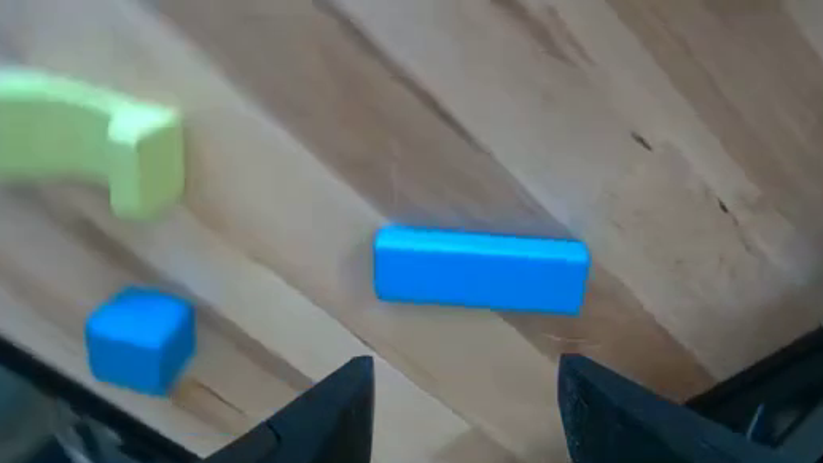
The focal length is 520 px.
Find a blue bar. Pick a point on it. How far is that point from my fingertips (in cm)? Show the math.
Where the fingertips would meet: pixel (473, 375), depth ≈ 10.9 cm
Blue bar: pixel (481, 266), depth ≈ 18.4 cm
Ahead = object depth - fingertip depth = 18.4 - 10.9 = 7.5 cm
Right of the fingertips ≈ 1.0 cm
Down from the fingertips ≈ -2.6 cm
Straight-line distance = √(ahead² + right² + down²) = √(7.5² + 1.0² + (-2.6)²) = 8.0 cm
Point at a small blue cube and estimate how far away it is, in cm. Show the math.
Pixel: (139, 338)
Edge pixels: (87, 324), (192, 353)
Size in the image = √((192 - 87)² + (353 - 324)²) = 109 px
True size ≈ 4.4 cm
Depth = focal length · true size / size in the image = 520 · 4.4 / 109 = 21.0 cm
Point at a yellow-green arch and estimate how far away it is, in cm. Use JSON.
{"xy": [69, 136], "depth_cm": 17.4}
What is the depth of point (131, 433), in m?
0.277
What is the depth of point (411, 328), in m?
0.226
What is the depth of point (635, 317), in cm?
21.1
